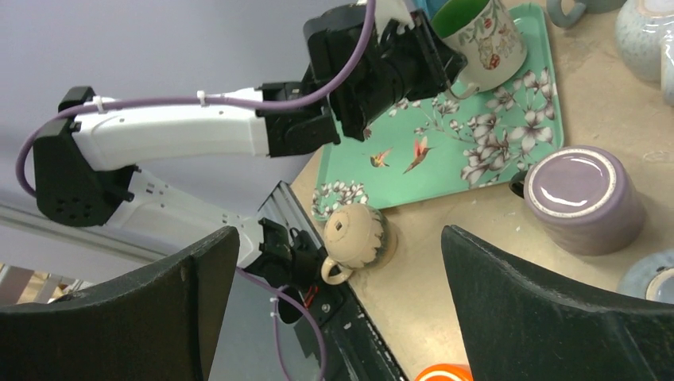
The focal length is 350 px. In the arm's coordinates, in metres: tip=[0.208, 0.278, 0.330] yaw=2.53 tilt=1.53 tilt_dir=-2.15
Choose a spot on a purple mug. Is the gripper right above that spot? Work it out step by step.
Purple mug: pixel (576, 190)
Where the gripper would land: (559, 348)
Gap right in the picture ≈ 0.077 m
Gap up in the picture ≈ 0.109 m
Picture right, in the arm's axes = (cos(yaw), sin(yaw)) = (cos(2.53), sin(2.53)) = (-0.819, 0.574)
Picture up, in the arm's axes = (-sin(yaw), cos(yaw)) = (-0.574, -0.819)
Move = gap right * picture right + gap up * picture up = 0.077 * (-0.819, 0.574) + 0.109 * (-0.574, -0.819) = (-0.126, -0.045) m
Target = tip + move = (0.208, 0.278) + (-0.126, -0.045) = (0.082, 0.233) m
Distance to move = sqrt((-0.126)^2 + (-0.045)^2) = 0.134 m
Lined up (within 0.02 m)? 0.134 >= 0.02, so no
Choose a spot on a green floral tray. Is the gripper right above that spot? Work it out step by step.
Green floral tray: pixel (445, 147)
Where the gripper would land: (559, 348)
Gap right in the picture ≈ -0.058 m
Gap up in the picture ≈ 0.300 m
Picture right, in the arm's axes = (cos(yaw), sin(yaw)) = (cos(2.53), sin(2.53)) = (-0.819, 0.574)
Picture up, in the arm's axes = (-sin(yaw), cos(yaw)) = (-0.574, -0.819)
Move = gap right * picture right + gap up * picture up = -0.058 * (-0.819, 0.574) + 0.300 * (-0.574, -0.819) = (-0.125, -0.279) m
Target = tip + move = (0.208, 0.278) + (-0.125, -0.279) = (0.083, -0.001) m
Distance to move = sqrt((-0.125)^2 + (-0.279)^2) = 0.306 m
Lined up (within 0.02 m)? 0.306 >= 0.02, so no
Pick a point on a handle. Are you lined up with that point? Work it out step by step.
Handle: pixel (333, 279)
Where the gripper would land: (559, 348)
Gap right in the picture ≈ -0.278 m
Gap up in the picture ≈ 0.139 m
Picture right, in the arm's axes = (cos(yaw), sin(yaw)) = (cos(2.53), sin(2.53)) = (-0.819, 0.574)
Picture up, in the arm's axes = (-sin(yaw), cos(yaw)) = (-0.574, -0.819)
Move = gap right * picture right + gap up * picture up = -0.278 * (-0.819, 0.574) + 0.139 * (-0.574, -0.819) = (0.148, -0.273) m
Target = tip + move = (0.208, 0.278) + (0.148, -0.273) = (0.356, 0.005) m
Distance to move = sqrt(0.148^2 + (-0.273)^2) = 0.311 m
Lined up (within 0.02 m)? 0.311 >= 0.02, so no
